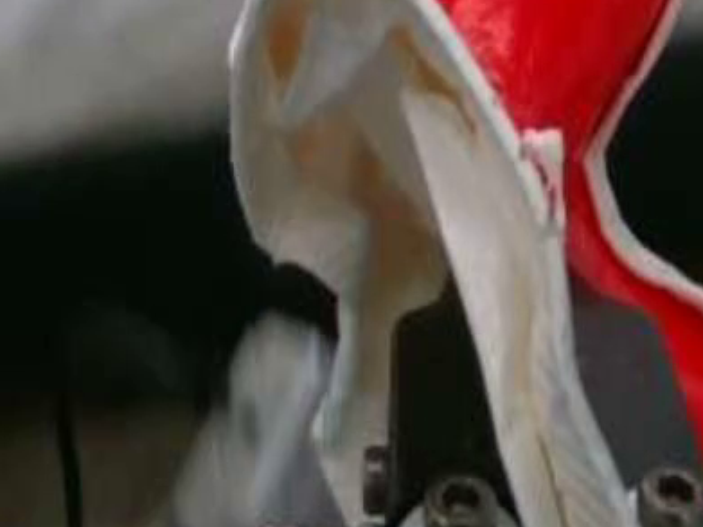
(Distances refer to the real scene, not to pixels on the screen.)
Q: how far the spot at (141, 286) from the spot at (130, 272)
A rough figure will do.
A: 14 millimeters
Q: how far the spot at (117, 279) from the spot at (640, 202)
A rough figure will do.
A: 428 millimeters
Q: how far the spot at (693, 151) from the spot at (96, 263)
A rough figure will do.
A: 480 millimeters
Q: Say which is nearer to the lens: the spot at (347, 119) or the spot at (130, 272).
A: The spot at (347, 119)
